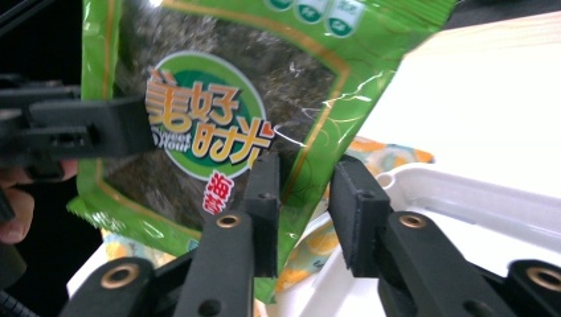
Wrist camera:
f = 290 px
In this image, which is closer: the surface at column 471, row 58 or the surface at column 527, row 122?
the surface at column 527, row 122
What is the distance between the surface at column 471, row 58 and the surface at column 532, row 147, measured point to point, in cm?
13.9 cm
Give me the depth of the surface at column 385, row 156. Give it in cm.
25.0 cm
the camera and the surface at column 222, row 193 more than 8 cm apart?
yes
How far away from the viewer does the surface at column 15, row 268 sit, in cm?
17.5 cm
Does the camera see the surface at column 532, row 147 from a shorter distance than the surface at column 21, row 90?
no
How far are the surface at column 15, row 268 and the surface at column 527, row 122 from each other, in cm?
37.7 cm
